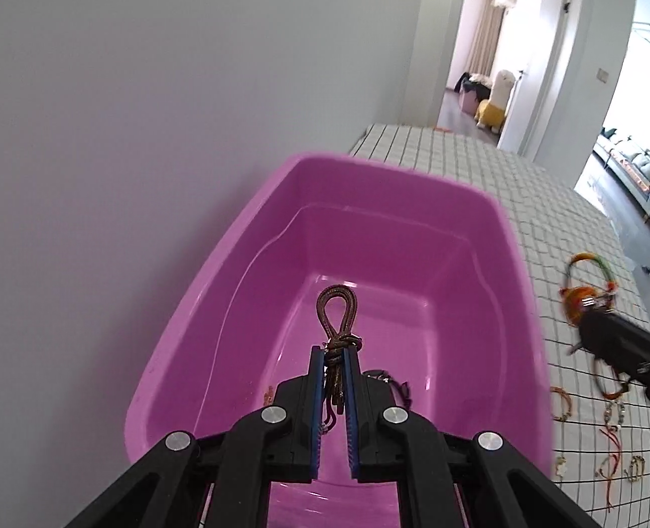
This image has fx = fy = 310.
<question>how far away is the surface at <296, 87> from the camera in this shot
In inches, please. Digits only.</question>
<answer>13.8</answer>
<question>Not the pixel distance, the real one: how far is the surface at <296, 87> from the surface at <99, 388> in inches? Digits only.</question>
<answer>15.3</answer>
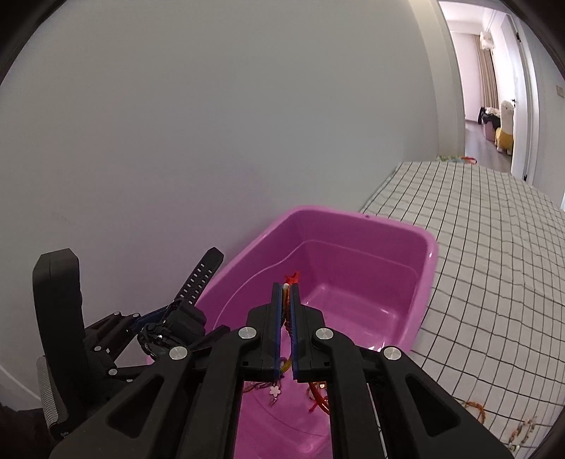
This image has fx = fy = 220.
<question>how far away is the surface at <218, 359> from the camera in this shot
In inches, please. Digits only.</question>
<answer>2.5</answer>
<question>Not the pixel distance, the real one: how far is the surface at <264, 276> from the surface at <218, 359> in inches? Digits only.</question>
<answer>11.4</answer>
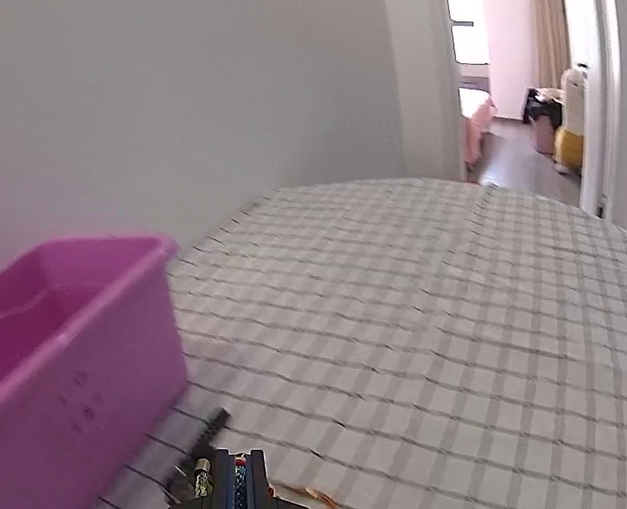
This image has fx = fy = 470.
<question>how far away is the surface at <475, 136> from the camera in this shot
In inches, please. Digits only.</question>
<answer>150.3</answer>
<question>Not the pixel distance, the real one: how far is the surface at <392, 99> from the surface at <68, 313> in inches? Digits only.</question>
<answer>71.8</answer>
